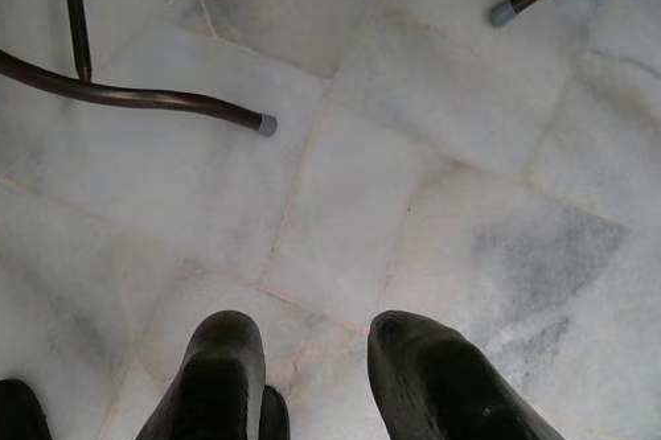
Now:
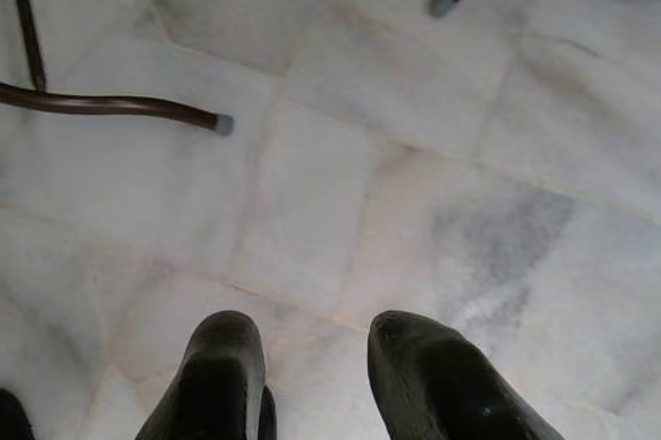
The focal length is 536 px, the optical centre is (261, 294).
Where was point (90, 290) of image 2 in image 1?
[119, 284]
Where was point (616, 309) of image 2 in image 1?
[660, 346]
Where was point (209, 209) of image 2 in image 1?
[245, 211]
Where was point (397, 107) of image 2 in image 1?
[446, 119]
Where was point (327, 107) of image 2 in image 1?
[373, 114]
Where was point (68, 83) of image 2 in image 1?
[109, 73]
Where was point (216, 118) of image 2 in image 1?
[259, 118]
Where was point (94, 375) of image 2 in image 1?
[118, 371]
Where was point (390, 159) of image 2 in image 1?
[435, 172]
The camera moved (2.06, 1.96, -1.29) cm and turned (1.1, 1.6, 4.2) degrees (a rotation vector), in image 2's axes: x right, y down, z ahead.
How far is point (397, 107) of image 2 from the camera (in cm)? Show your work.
Match in image 1: (446, 119)
Lens distortion: small
Without the rotation = (446, 119) rotated by (-1.1, -1.6, -4.2) degrees = (416, 119)
Shift in x = 416 - 397 = 19 px
Pixels from centre = 416 - 261 = 155 px
Depth = (focal length · move right - pixels from centre · move ahead) / shift = (536 · 2.06 - 155 · (-1.29)) / 19 = (1104.16 - (-199.95)) / 19 = 1304.11 / 19 = 68.6 cm
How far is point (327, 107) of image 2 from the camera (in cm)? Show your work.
Match in image 1: (373, 114)
Lens distortion: small
Without the rotation = (373, 114) rotated by (-1.1, -1.6, -4.2) degrees = (344, 119)
Shift in x = 344 - 327 = 17 px
Pixels from centre = 344 - 261 = 83 px
Depth = (focal length · move right - pixels from centre · move ahead) / shift = (536 · 2.06 - 83 · (-1.29)) / 17 = (1104.16 - (-107.07)) / 17 = 1211.23 / 17 = 71.2 cm
